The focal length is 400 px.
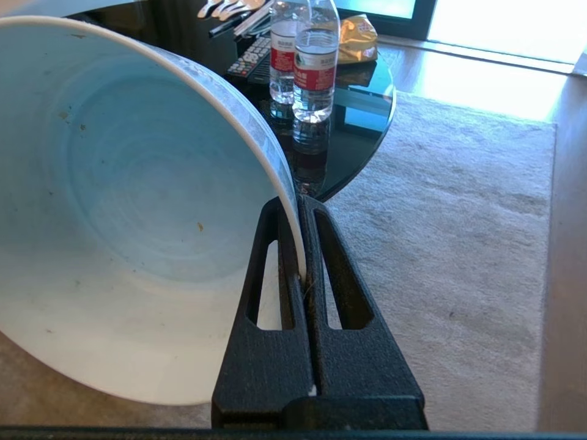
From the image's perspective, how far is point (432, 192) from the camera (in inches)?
47.30

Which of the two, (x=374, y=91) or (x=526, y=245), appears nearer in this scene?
(x=374, y=91)

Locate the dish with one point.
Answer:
[98,207]

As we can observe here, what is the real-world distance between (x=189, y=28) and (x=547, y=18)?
1623mm

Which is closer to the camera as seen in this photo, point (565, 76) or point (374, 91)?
point (374, 91)

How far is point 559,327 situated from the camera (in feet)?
2.989

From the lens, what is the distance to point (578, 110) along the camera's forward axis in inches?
60.90

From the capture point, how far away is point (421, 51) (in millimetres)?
1865

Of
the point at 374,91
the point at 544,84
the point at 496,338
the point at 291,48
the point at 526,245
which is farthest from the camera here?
the point at 544,84

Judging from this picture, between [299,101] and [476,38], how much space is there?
1680mm

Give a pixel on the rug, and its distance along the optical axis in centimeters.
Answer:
(439, 257), 102.8 centimeters

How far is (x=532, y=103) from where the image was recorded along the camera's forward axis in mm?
1572

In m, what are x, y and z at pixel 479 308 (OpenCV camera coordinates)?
(0.420, 0.202, 0.931)

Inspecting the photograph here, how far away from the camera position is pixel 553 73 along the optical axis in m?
1.743

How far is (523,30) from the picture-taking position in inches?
71.95

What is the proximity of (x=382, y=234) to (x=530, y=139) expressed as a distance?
72.1 cm

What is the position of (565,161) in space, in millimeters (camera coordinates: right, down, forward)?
(872, -190, 1331)

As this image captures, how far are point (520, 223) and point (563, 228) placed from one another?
0.115 metres

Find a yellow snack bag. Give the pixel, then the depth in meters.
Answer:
(356,36), 0.785 meters

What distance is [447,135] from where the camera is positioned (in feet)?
4.586
